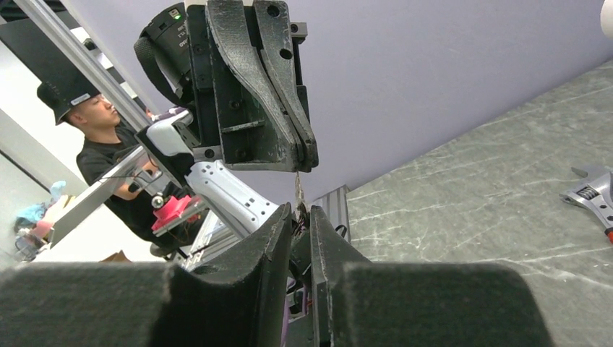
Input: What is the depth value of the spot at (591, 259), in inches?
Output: 13.9 inches or so.
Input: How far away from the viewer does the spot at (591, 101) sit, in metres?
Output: 0.548 metres, roughly.
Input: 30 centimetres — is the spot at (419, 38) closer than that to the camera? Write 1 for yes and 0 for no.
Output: 0
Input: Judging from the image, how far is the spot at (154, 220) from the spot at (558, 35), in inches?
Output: Just about 61.2 inches.
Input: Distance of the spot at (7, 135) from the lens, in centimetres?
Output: 279.8 centimetres, roughly.
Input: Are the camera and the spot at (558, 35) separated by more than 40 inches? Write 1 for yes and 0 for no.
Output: 0
